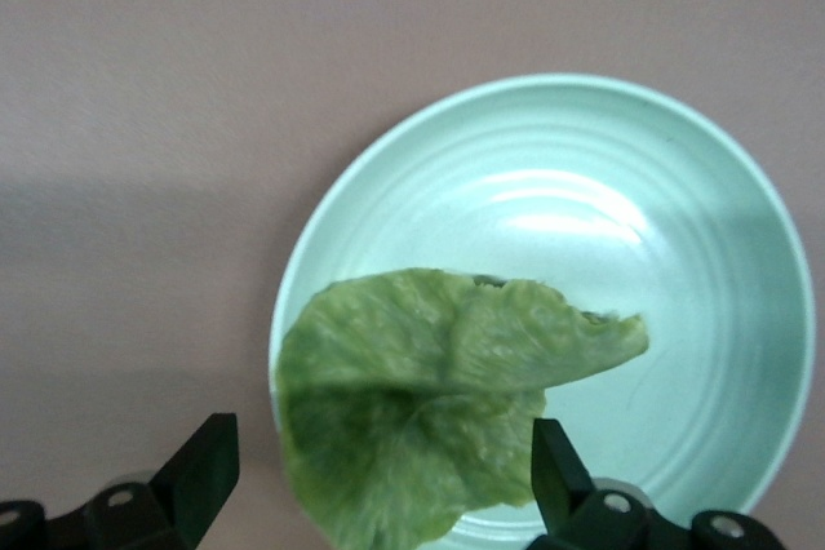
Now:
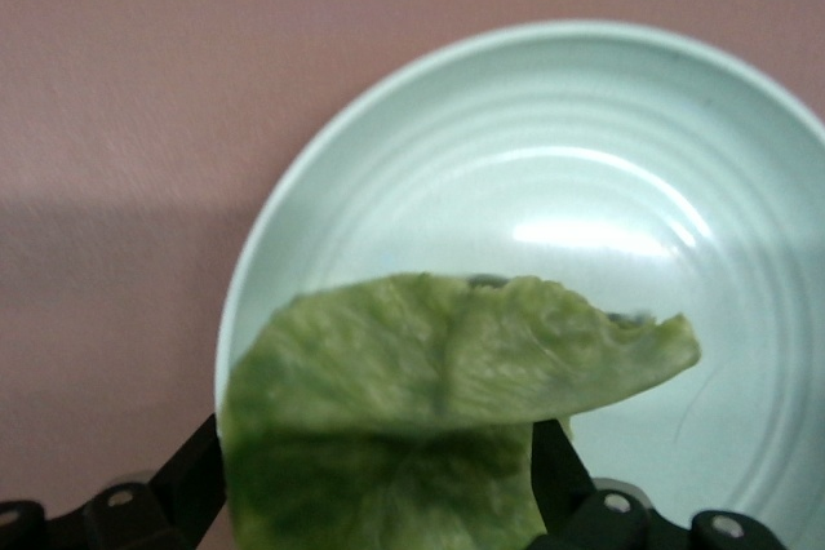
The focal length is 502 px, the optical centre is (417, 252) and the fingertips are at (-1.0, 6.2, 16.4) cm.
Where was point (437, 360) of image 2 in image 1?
[442, 339]
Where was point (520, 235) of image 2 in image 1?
[513, 236]
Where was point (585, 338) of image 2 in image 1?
[562, 330]
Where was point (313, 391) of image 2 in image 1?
[342, 359]
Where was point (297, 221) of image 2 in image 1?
[335, 225]
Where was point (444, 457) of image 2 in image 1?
[443, 413]
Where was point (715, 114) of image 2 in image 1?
[675, 148]
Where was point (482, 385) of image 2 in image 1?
[479, 362]
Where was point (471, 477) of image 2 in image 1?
[464, 430]
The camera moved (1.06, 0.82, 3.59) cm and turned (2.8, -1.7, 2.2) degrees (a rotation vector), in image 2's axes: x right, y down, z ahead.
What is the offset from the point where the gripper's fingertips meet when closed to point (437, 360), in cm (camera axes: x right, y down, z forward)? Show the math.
In image 1: (442, 339)
Lens distortion: small
Without the rotation = (442, 339) rotated by (-2.8, 1.7, -2.2) degrees = (461, 363)
Shift in x = 461 - 437 = 24 px
Pixels from centre = 461 - 417 = 44 px
Depth = (focal length · move right - pixels from centre · move ahead) / shift = (502 · 1.06 - 44 · 3.59) / 24 = (532.12 - 157.96) / 24 = 374.16 / 24 = 15.6 cm
Right of the camera = (x - centre x) · depth / focal length = (437 - 417) · 15.6 / 502 = 0.6 cm
Down from the camera = (y - centre y) · depth / focal length = (360 - 252) · 15.6 / 502 = 3.4 cm
From the fingertips = (right, down, depth) - fingertips = (0.6, 3.4, 15.6) - (-1.0, 6.2, 16.4) = (1.6, -2.8, -0.8) cm
Between the fingers? no
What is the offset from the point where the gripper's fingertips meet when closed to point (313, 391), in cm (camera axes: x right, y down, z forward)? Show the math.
In image 1: (342, 359)
Lens distortion: small
Without the rotation = (342, 359) rotated by (-2.8, 1.7, -2.2) degrees = (361, 387)
Shift in x = 361 - 313 = 48 px
Pixels from centre = 361 - 417 = -56 px
Depth = (focal length · move right - pixels from centre · move ahead) / shift = (502 · 1.06 - (-56) · 3.59) / 48 = (532.12 - (-201.04)) / 48 = 733.16 / 48 = 15.3 cm
Right of the camera = (x - centre x) · depth / focal length = (313 - 417) · 15.3 / 502 = -3.2 cm
Down from the camera = (y - centre y) · depth / focal length = (391 - 252) · 15.3 / 502 = 4.2 cm
From the fingertips = (right, down, depth) - fingertips = (-3.2, 4.2, 15.3) - (-1.0, 6.2, 16.4) = (-2.2, -2.0, -1.1) cm
Between the fingers? no
